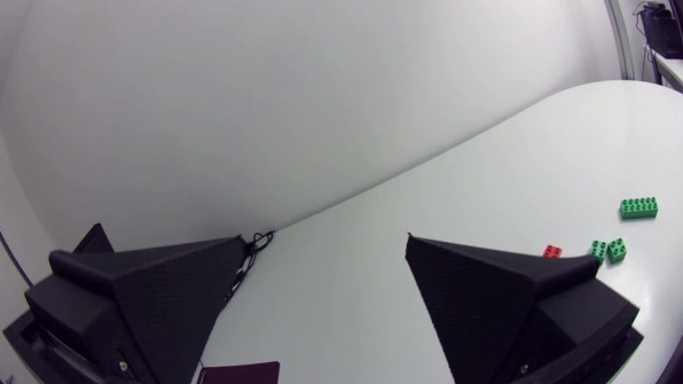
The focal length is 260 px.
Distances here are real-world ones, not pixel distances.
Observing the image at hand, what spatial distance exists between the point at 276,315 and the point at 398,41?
781 mm

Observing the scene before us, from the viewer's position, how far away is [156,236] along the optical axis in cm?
94.1

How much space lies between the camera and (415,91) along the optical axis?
703 millimetres

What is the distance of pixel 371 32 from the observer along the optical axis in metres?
0.620

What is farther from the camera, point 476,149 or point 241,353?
point 476,149

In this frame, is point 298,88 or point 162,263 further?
point 298,88

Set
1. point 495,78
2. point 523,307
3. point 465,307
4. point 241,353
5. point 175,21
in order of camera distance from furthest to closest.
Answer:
point 495,78
point 175,21
point 241,353
point 465,307
point 523,307

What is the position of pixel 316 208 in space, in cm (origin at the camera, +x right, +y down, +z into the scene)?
(-8.3, 5.5, 88.2)

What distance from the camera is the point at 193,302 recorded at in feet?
0.218

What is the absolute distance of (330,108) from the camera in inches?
28.45

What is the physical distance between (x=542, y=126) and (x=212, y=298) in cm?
85.5

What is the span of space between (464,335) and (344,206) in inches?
30.19

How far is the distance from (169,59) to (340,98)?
0.569 metres

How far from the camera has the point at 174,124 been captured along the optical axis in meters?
0.715

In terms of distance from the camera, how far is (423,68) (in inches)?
26.39

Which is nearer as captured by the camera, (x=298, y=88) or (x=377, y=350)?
(x=377, y=350)

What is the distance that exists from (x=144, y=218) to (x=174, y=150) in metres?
0.405

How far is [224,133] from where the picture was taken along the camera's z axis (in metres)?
0.743

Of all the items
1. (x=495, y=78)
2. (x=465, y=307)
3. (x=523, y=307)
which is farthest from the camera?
(x=495, y=78)

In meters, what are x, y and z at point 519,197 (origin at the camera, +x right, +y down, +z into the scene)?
(0.387, 0.019, 0.469)

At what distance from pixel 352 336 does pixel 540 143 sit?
655mm

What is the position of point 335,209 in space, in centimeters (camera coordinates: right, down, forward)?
(-2.0, 5.6, 85.0)

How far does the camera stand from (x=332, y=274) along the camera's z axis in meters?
0.595
